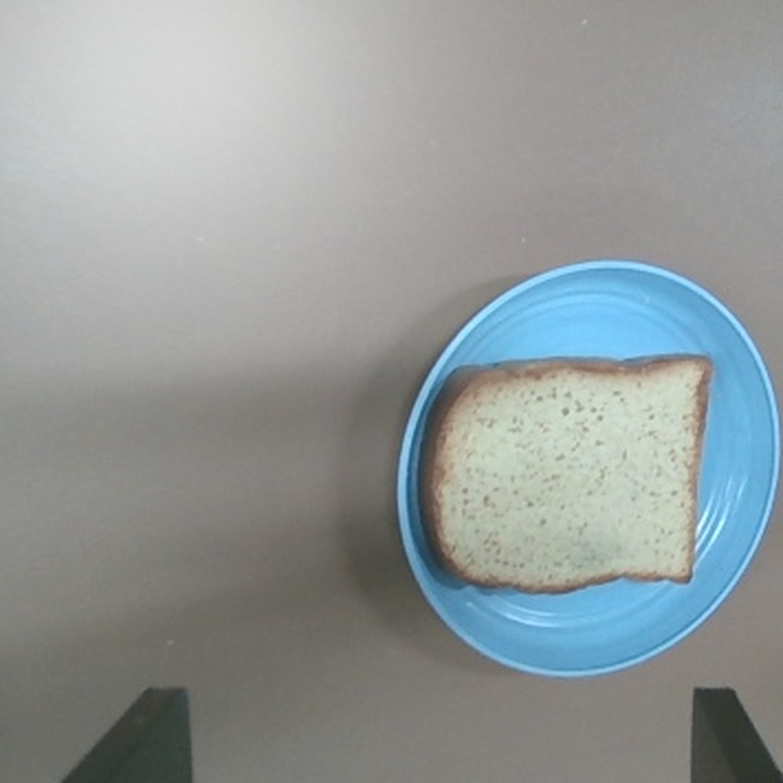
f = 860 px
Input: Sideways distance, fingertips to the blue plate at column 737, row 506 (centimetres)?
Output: Right by 13.4 cm.
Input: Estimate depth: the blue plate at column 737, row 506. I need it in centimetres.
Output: 44.0 cm.
